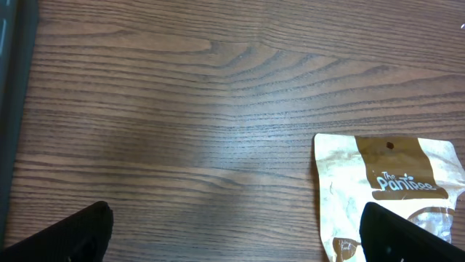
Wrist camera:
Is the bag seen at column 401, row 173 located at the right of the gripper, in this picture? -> Yes.
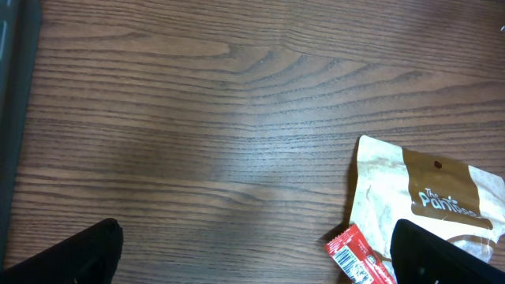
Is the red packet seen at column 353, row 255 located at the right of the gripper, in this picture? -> Yes.
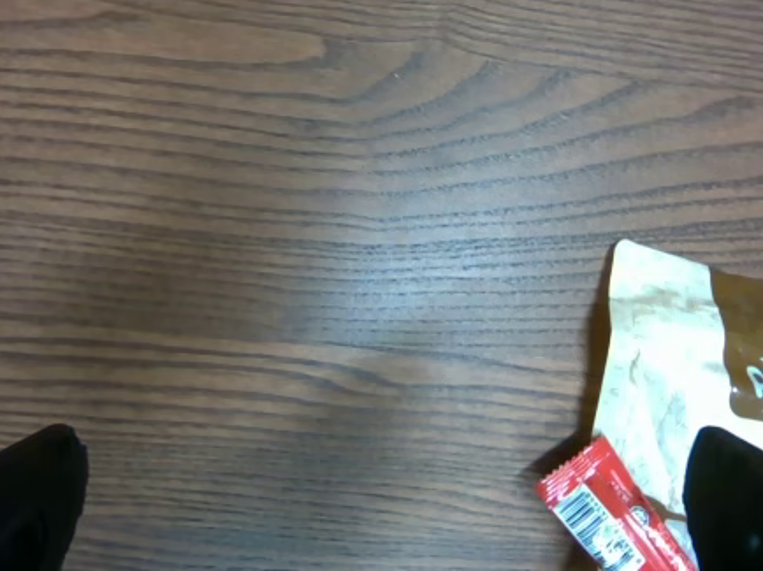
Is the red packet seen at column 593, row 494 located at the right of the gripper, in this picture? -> Yes.
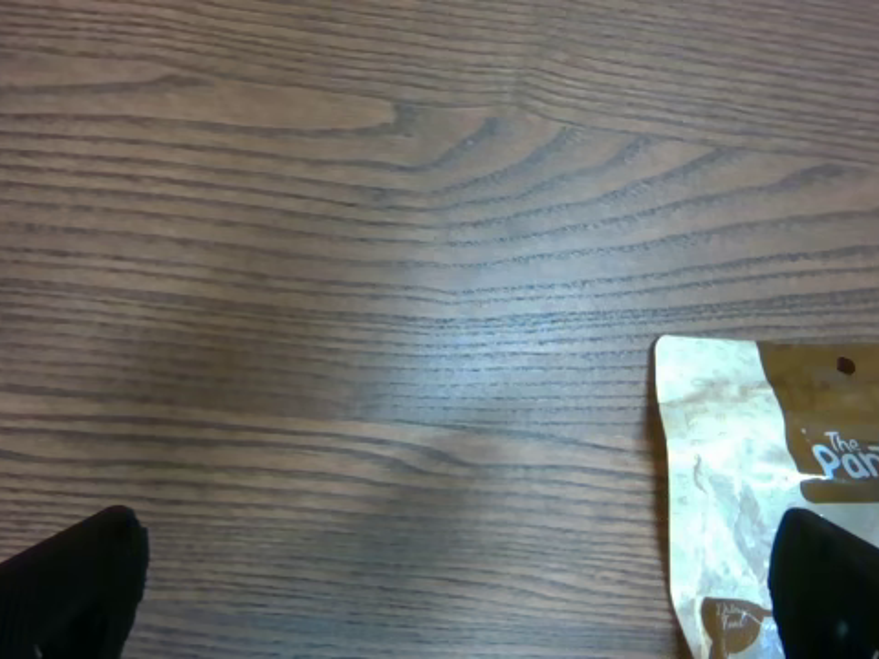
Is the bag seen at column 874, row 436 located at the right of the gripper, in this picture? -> Yes.
